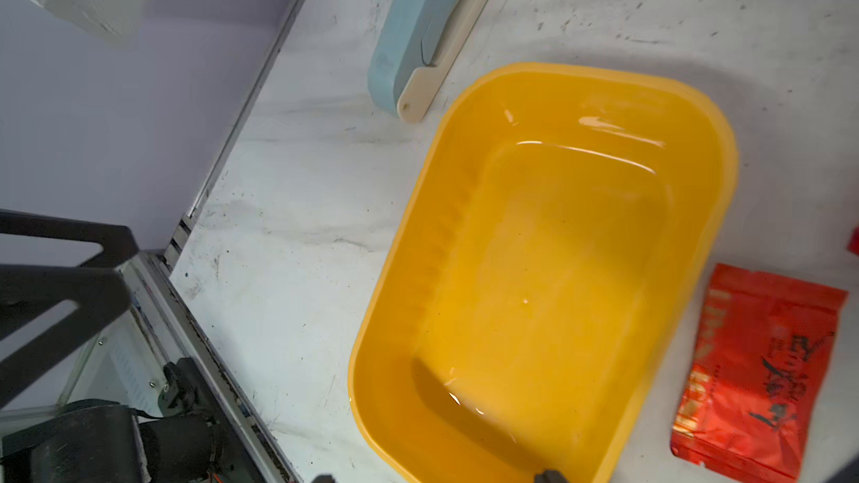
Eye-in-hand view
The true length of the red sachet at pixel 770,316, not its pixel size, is 0.105m.
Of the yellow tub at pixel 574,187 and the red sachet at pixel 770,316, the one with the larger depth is the yellow tub.
